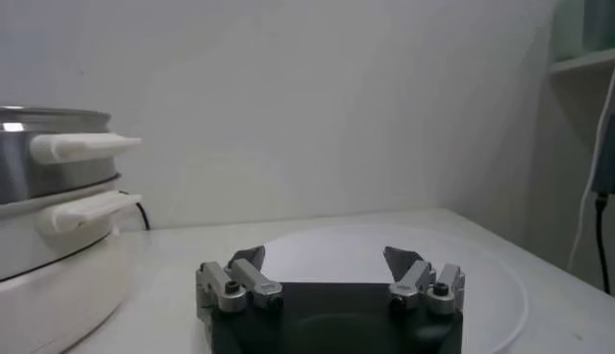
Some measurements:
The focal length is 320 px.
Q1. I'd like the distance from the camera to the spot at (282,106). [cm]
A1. 64.2 centimeters

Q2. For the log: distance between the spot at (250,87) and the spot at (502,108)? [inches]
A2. 21.2 inches

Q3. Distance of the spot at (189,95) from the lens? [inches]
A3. 24.8 inches

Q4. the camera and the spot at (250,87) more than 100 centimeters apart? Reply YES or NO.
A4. NO

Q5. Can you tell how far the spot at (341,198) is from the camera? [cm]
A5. 68.6 centimeters

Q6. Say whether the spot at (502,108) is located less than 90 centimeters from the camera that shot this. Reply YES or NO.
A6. YES

